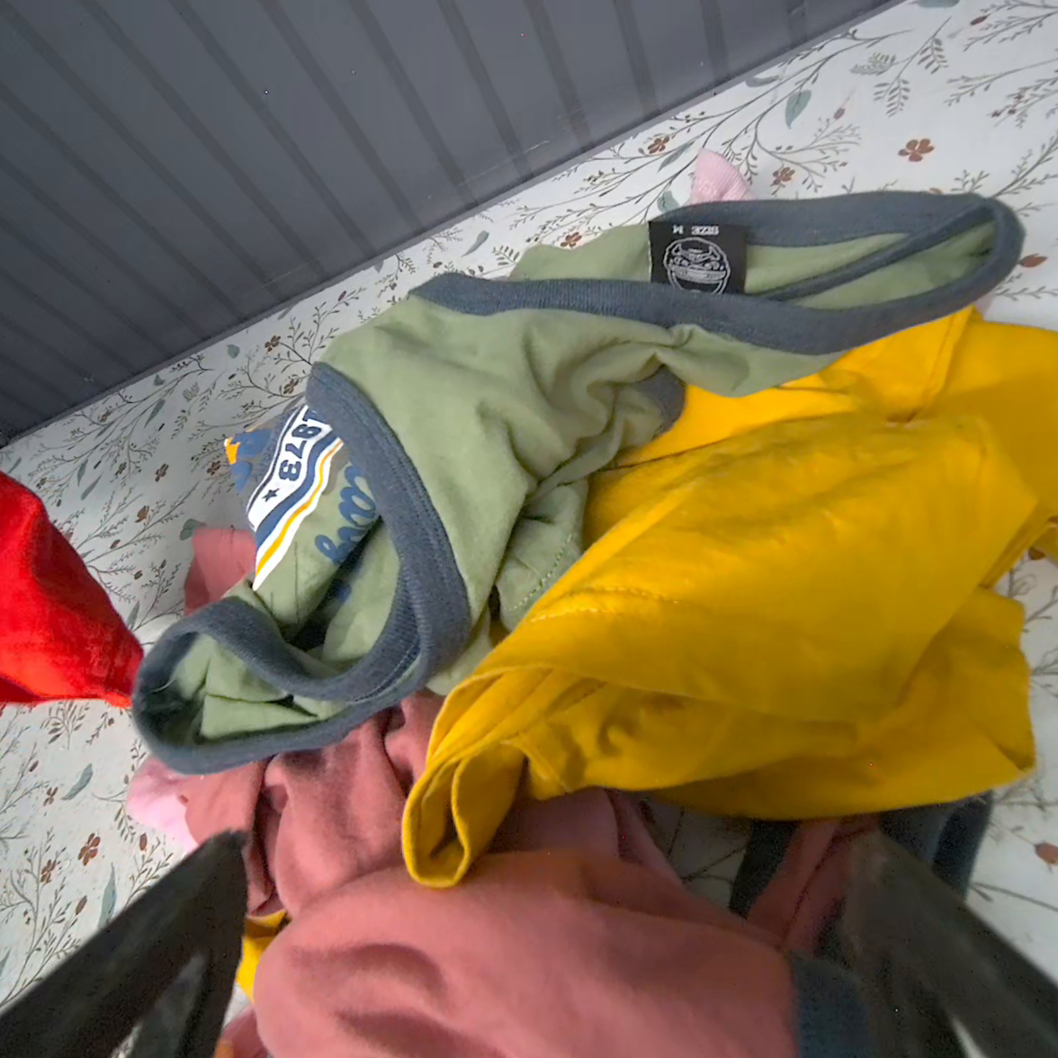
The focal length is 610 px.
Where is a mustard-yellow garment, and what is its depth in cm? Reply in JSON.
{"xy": [816, 650], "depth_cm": 16.0}
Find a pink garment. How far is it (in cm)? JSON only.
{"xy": [564, 965], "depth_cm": 13.4}
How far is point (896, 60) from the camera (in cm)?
37.4
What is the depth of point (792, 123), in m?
0.390
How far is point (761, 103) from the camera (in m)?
0.411
